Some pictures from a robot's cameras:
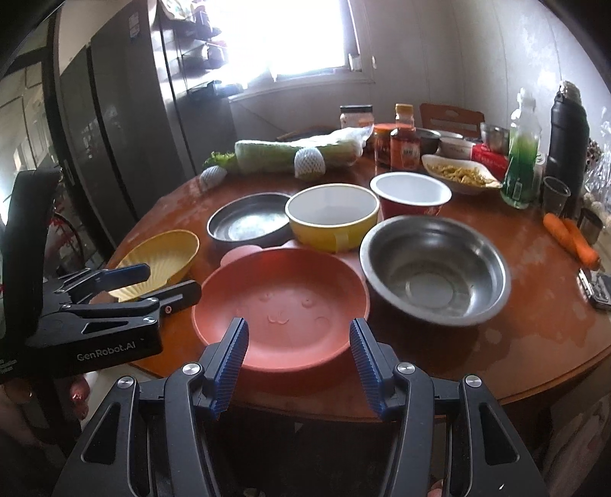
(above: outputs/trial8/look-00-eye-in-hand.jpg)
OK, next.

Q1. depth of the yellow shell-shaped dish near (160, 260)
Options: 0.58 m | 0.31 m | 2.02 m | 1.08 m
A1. 0.31 m

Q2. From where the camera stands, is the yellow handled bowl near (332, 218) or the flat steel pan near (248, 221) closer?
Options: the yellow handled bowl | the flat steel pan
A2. the yellow handled bowl

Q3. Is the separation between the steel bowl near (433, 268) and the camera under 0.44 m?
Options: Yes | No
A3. Yes

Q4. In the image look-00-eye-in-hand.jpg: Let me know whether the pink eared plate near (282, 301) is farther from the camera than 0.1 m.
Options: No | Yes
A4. Yes

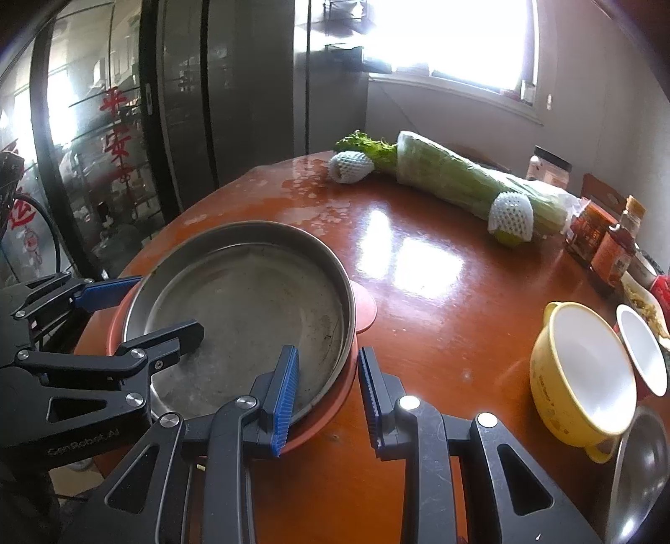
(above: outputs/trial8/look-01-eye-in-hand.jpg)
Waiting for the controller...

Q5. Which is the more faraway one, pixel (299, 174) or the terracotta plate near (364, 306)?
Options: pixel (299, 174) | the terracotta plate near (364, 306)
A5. pixel (299, 174)

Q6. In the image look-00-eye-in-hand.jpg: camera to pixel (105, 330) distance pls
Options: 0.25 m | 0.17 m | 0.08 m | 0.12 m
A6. 0.08 m

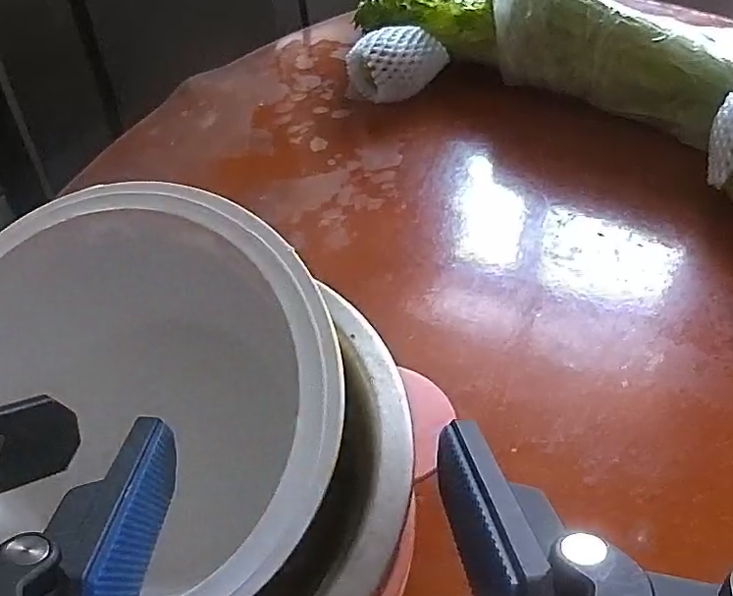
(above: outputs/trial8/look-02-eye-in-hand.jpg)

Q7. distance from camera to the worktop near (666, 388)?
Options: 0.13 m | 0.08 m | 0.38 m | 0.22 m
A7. 0.22 m

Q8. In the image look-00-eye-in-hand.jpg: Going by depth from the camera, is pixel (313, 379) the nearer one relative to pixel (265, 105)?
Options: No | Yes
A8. Yes

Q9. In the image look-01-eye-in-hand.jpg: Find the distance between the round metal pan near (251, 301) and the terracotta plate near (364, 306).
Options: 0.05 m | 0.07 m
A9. 0.07 m

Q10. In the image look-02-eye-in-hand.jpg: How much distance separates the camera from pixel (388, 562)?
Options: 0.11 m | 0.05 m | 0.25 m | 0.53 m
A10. 0.11 m

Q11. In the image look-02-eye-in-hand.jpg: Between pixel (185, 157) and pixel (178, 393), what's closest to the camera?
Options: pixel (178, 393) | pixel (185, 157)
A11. pixel (178, 393)

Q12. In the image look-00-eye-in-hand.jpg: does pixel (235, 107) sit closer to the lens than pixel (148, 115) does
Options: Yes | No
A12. No

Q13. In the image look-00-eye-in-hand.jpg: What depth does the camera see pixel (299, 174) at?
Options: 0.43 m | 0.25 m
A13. 0.43 m

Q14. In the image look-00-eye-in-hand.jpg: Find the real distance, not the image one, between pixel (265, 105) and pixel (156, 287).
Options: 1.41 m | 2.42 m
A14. 1.41 m

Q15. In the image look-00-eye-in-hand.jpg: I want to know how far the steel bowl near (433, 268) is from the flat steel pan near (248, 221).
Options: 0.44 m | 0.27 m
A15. 0.27 m

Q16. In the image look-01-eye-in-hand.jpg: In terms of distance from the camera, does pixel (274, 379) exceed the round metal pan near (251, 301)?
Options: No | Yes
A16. No

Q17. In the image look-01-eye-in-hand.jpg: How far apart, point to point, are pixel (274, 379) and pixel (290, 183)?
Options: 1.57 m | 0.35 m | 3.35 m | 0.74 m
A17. 0.35 m

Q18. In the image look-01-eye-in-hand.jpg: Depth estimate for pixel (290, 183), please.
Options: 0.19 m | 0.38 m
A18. 0.38 m

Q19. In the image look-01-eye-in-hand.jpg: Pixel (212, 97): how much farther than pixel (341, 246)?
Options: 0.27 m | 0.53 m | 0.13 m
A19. 0.53 m

